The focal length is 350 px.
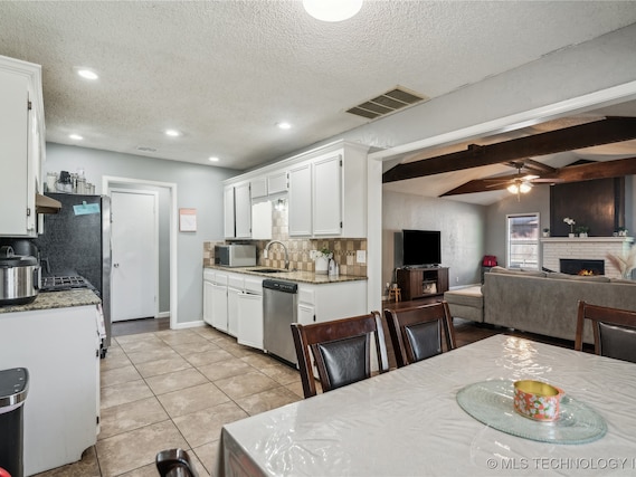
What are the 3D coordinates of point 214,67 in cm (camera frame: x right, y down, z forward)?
(-72, -119, 245)

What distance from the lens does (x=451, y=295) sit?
5526mm

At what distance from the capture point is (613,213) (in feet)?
25.2

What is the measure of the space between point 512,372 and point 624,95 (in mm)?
1711

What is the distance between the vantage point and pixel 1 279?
6.30 ft

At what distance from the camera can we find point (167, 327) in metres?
5.30

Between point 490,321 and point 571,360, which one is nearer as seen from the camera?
point 571,360

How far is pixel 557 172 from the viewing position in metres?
7.11

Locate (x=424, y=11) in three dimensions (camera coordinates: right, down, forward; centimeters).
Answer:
(57, -120, 182)

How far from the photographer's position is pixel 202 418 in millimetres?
2558

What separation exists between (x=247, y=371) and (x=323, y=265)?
54.7 inches

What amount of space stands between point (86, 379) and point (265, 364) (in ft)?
5.90

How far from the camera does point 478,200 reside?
993 cm

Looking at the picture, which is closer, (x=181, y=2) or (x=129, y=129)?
(x=181, y=2)

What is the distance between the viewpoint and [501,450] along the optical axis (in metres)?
0.84

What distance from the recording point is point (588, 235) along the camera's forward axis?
26.4 feet

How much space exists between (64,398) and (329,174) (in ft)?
8.73

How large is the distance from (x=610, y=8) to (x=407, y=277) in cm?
628

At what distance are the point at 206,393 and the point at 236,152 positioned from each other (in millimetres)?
3071

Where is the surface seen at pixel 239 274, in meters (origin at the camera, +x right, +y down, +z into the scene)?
(-0.97, 0.45, 4.39)

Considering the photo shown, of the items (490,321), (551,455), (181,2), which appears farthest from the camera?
(490,321)

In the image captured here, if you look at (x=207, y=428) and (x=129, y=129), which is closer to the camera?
(x=207, y=428)

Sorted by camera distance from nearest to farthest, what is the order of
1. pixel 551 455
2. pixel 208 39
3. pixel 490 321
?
pixel 551 455 → pixel 208 39 → pixel 490 321
